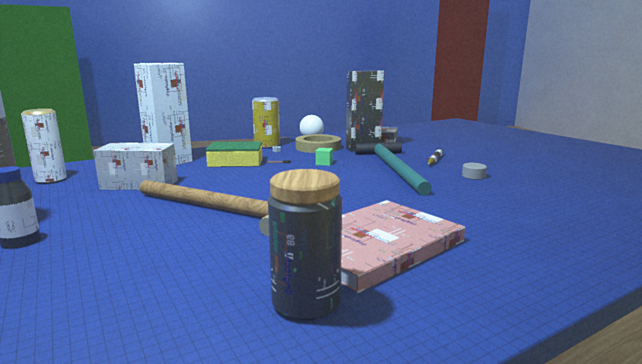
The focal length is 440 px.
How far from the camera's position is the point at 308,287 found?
388mm

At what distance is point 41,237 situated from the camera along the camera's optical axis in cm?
58.2

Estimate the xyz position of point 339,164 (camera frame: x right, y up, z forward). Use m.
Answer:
(0.040, 0.037, 0.946)

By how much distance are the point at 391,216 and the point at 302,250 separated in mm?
251

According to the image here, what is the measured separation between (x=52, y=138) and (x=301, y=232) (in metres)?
0.652

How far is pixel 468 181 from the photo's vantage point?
826 mm

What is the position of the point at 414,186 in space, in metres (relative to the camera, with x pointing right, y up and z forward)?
(0.163, -0.009, 0.758)

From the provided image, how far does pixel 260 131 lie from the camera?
1.087 meters

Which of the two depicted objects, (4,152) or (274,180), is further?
(4,152)

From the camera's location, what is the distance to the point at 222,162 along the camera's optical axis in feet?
3.038

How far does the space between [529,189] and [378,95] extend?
415 millimetres

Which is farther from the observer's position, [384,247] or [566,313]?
[384,247]

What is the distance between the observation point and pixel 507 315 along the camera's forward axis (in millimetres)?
412

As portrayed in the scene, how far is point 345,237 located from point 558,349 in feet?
0.805

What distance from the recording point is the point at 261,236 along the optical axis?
58.4 centimetres

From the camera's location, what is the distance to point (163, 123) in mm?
903

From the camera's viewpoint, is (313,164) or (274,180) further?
(313,164)
